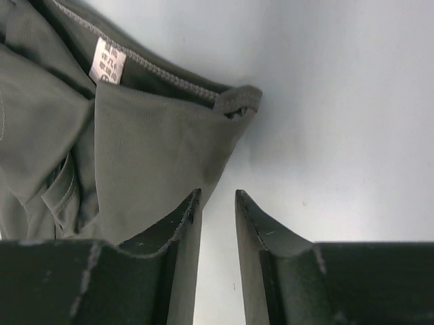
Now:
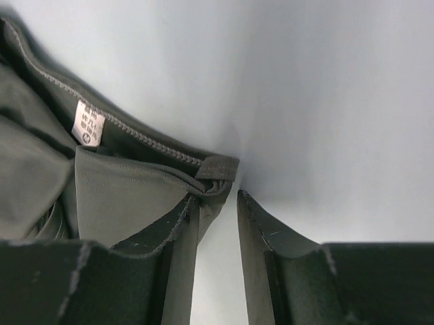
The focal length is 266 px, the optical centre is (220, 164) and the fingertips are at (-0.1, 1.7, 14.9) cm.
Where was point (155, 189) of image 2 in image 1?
[174, 124]
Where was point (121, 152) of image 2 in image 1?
[141, 89]
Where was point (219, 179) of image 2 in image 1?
[241, 107]
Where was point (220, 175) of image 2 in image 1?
[241, 103]
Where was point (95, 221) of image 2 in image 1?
[113, 163]
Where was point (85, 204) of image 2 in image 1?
[104, 144]
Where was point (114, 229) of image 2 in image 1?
[131, 172]
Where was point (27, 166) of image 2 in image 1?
[43, 112]
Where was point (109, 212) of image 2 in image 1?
[127, 154]
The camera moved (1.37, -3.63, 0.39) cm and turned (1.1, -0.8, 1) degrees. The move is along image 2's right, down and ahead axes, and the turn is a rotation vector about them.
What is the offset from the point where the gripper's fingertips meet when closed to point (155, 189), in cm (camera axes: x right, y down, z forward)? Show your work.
Match in image 1: (174, 124)
Lens distortion: small
Corrected for the turn = (174, 124) rotated by (-1.1, 0.8, -1) degrees = (177, 130)
Disparity in y = 130 - 189 = -59 px
Pixels from centre = 130 - 164 = -34 px
Depth = (focal length * move down - pixels from centre * move ahead) / disparity = (266 * (-3.63) - (-34) * 0.39) / (-59) = (-965.58 - (-13.26)) / (-59) = -952.32 / (-59) = 16.1 cm
Right of the camera = (x - centre x) * depth / focal length = (155 - 220) * 16.1 / 266 = -3.9 cm
Down from the camera = (y - centre y) * depth / focal length = (189 - 164) * 16.1 / 266 = 1.5 cm
From the fingertips = (right, down, depth) - fingertips = (-3.9, 1.5, 16.1) - (-0.1, 1.7, 14.9) = (-3.8, -0.2, 1.2) cm
Between the fingers? maybe
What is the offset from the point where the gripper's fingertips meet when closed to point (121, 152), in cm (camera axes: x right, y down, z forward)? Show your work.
Match in image 1: (141, 89)
Lens distortion: small
Corrected for the turn = (141, 89) rotated by (-1.1, 0.8, -1) degrees = (144, 96)
Disparity in y = 96 - 152 = -56 px
Pixels from centre = 96 - 164 = -68 px
Depth = (focal length * move down - pixels from centre * move ahead) / disparity = (266 * (-3.63) - (-68) * 0.39) / (-56) = (-965.58 - (-26.52)) / (-56) = -939.06 / (-56) = 16.8 cm
Right of the camera = (x - centre x) * depth / focal length = (121 - 220) * 16.8 / 266 = -6.3 cm
Down from the camera = (y - centre y) * depth / focal length = (152 - 164) * 16.8 / 266 = -0.8 cm
From the fingertips = (right, down, depth) - fingertips = (-6.3, -0.8, 16.8) - (-0.1, 1.7, 14.9) = (-6.2, -2.5, 1.9) cm
Between the fingers? no
